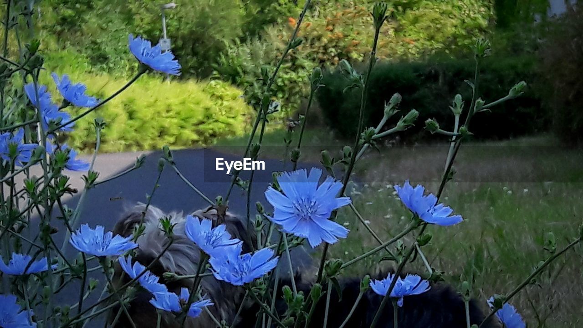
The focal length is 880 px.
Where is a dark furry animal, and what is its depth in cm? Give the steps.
Location: (177, 265)
Edges: (124, 215), (232, 321)
Apparent size = sqrt((232 - 124)**2 + (321 - 215)**2) = 151 px
True size ~ 22.0 cm
Distance from the camera = focal length * true size / apparent size = 880 * 22.0 / 151 = 128.2 cm
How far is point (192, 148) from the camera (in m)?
1.314
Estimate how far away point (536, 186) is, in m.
1.377
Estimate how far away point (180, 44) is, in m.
1.255
